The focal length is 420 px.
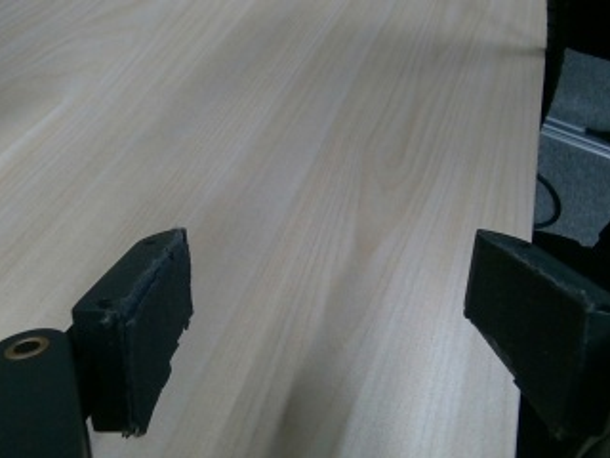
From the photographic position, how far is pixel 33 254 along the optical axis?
15.5 cm

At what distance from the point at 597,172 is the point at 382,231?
125.8cm

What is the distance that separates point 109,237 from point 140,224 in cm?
1.3

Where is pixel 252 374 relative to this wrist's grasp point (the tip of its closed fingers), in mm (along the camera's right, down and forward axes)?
(-25, 43, 29)

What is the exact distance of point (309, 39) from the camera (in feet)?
0.824

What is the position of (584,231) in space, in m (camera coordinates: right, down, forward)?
(0.695, 0.007, 1.042)

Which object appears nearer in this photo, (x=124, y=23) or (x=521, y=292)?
(x=521, y=292)

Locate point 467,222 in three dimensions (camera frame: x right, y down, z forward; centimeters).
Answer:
(7.4, -0.3, 19.0)

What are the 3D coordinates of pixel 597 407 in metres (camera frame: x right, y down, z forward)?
(0.047, 0.029, 0.067)

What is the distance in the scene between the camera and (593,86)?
4.525ft

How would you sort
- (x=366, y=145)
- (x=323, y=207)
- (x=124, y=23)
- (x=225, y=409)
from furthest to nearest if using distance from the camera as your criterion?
(x=124, y=23)
(x=366, y=145)
(x=323, y=207)
(x=225, y=409)

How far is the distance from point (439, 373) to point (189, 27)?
0.227m

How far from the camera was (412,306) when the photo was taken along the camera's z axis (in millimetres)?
165

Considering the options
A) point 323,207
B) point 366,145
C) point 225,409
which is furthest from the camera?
point 366,145

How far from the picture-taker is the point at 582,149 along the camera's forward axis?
3.945ft

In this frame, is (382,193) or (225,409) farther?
(382,193)

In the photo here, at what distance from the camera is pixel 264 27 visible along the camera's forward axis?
252 millimetres

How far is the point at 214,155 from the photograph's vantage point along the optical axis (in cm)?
19.2

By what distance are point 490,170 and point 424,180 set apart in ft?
0.125

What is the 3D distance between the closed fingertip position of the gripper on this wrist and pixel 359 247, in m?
0.064

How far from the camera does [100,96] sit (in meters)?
0.204

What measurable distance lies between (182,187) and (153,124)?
4.2 cm

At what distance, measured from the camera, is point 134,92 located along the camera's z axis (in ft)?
0.682

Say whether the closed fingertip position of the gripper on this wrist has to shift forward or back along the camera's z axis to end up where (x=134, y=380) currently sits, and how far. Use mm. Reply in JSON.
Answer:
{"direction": "back", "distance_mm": 45}

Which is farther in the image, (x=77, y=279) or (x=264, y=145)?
(x=264, y=145)

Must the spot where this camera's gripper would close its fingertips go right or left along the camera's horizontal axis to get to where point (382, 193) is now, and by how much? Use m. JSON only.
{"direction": "right", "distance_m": 0.029}

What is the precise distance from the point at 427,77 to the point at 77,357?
23.7 cm
